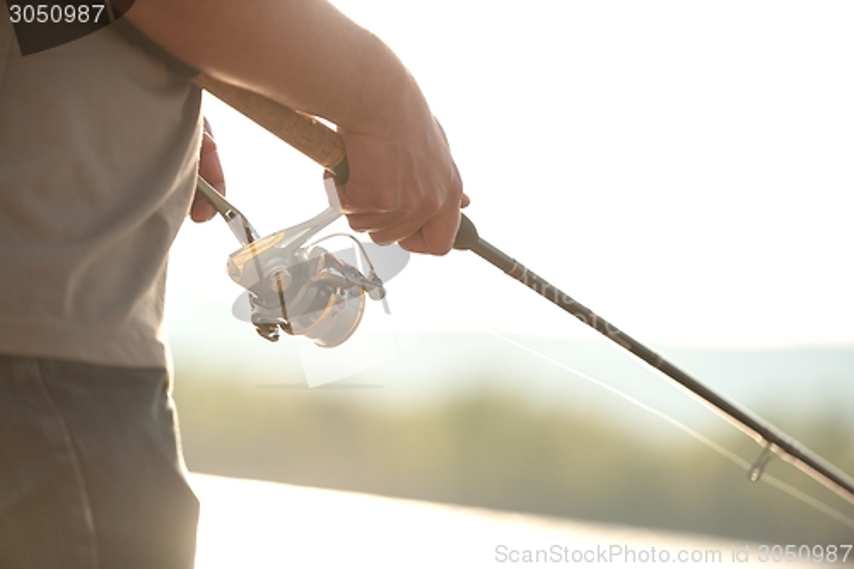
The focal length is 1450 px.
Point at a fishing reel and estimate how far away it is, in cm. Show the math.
Pixel: (298, 277)
Edges: (198, 188), (359, 322)
Size in pixels = sqrt((359 - 198)**2 + (322 - 188)**2) = 209 px
True size ~ 15.0 cm
Distance = focal length * true size / size in pixels = 1450 * 15.0 / 209 = 104.1 cm
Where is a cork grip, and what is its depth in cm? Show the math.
Pixel: (284, 123)
Edges: (195, 76), (345, 161)
Size in pixels = sqrt((345 - 195)**2 + (161 - 76)**2) = 172 px
True size ~ 10.5 cm
Distance = focal length * true size / size in pixels = 1450 * 10.5 / 172 = 88.5 cm
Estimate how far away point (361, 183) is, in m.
0.864
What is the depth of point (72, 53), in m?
0.714
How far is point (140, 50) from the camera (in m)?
0.733
